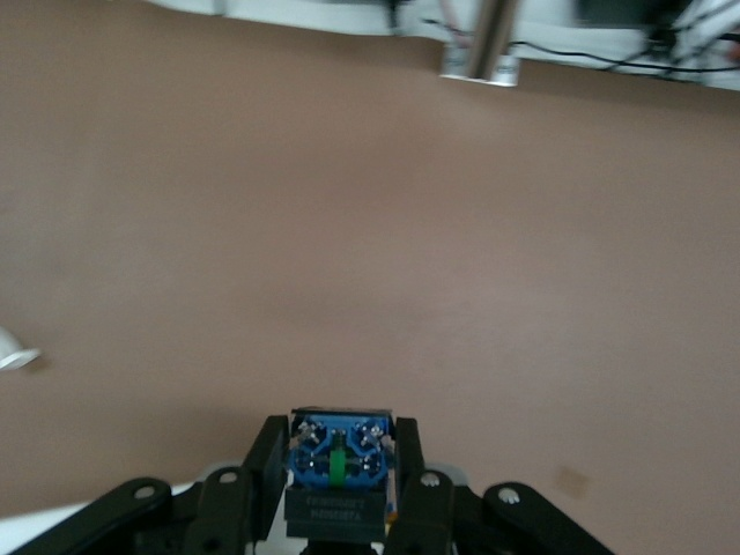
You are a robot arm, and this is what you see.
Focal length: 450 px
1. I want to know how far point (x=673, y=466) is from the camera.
~43.3 cm
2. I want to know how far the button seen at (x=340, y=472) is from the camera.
~13.8 cm
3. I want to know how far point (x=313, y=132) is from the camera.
~52.3 cm
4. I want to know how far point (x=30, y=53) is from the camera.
~56.4 cm
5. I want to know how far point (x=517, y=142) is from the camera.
~50.8 cm
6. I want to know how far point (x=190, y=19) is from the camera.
~56.3 cm
